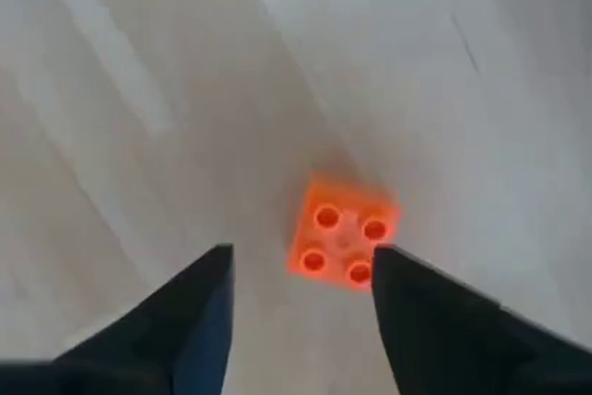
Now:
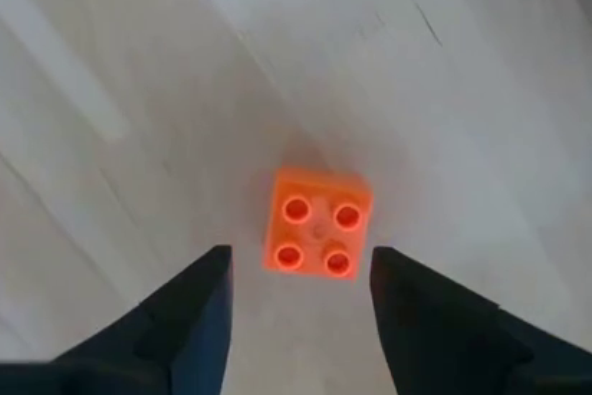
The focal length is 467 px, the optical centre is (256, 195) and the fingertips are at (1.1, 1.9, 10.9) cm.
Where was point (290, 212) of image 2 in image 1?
[320, 220]
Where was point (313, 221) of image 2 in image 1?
[342, 231]
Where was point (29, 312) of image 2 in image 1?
[54, 288]
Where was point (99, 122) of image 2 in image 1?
[144, 114]
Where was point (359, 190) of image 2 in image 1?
[387, 203]
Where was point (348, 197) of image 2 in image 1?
[376, 210]
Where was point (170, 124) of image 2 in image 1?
[211, 123]
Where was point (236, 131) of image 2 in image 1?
[275, 136]
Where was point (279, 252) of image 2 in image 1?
[305, 258]
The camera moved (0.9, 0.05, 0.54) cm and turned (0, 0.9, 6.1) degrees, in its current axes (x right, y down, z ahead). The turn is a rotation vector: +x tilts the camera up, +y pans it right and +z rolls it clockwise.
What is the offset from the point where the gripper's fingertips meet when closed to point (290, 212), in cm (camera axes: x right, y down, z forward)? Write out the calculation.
In image 1: (320, 220)
Lens distortion: small
With the camera's turn undone = (320, 220) rotated by (0, -0.9, -6.1) degrees = (315, 213)
Parallax in x = 315 - 290 = 25 px
Pixels from centre = 315 - 256 = 59 px
Depth = (focal length * move right - pixels from centre * move ahead) / parallax = (467 * 0.9 - 59 * 0.54) / 25 = (420.3 - 31.86) / 25 = 388.44 / 25 = 15.5 cm
Right of the camera = (x - centre x) * depth / focal length = (290 - 256) * 15.5 / 467 = 1.1 cm
Down from the camera = (y - centre y) * depth / focal length = (212 - 195) * 15.5 / 467 = 0.6 cm
From the fingertips = (right, down, depth) - fingertips = (1.1, 0.6, 15.5) - (1.1, 1.9, 10.9) = (0.0, -1.3, 4.6) cm
Between the fingers? no
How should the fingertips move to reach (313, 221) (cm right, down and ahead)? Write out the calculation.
In image 1: (342, 231)
Lens distortion: small
With the camera's turn undone = (342, 231) rotated by (0, -0.9, -6.1) degrees = (338, 222)
Parallax in x = 338 - 313 = 25 px
Pixels from centre = 338 - 256 = 82 px
Depth = (focal length * move right - pixels from centre * move ahead) / parallax = (467 * 0.9 - 82 * 0.54) / 25 = (420.3 - 44.28) / 25 = 376.02 / 25 = 15.0 cm
Right of the camera = (x - centre x) * depth / focal length = (313 - 256) * 15.0 / 467 = 1.8 cm
Down from the camera = (y - centre y) * depth / focal length = (221 - 195) * 15.0 / 467 = 0.8 cm
From the fingertips = (right, down, depth) - fingertips = (1.8, 0.8, 15.0) - (1.1, 1.9, 10.9) = (0.7, -1.1, 4.1) cm
Between the fingers? no
